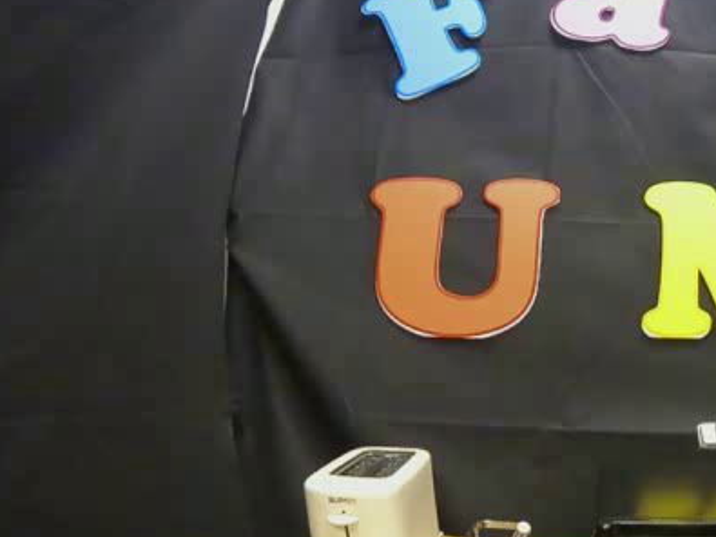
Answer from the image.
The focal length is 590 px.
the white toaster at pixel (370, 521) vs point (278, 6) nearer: white toaster at pixel (370, 521)
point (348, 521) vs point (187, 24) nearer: point (348, 521)
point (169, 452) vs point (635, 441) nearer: point (635, 441)
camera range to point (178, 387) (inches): 41
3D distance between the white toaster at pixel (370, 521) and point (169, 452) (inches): 22
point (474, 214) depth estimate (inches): 36
